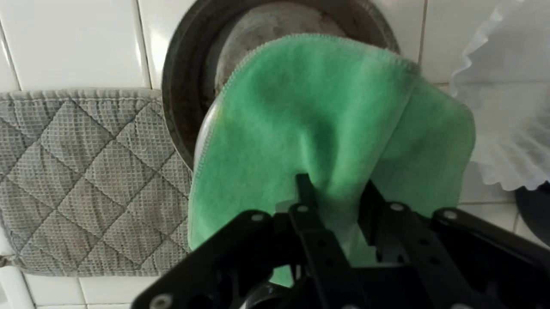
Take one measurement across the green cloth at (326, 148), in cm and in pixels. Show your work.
Physical span ~ 13.2 cm
Endpoints: (208, 136), (466, 164)
Span in pixels = sqrt((466 - 208)**2 + (164 - 136)**2) = 260 px
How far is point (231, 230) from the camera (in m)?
0.111
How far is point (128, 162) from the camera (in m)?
0.276
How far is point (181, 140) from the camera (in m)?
0.224
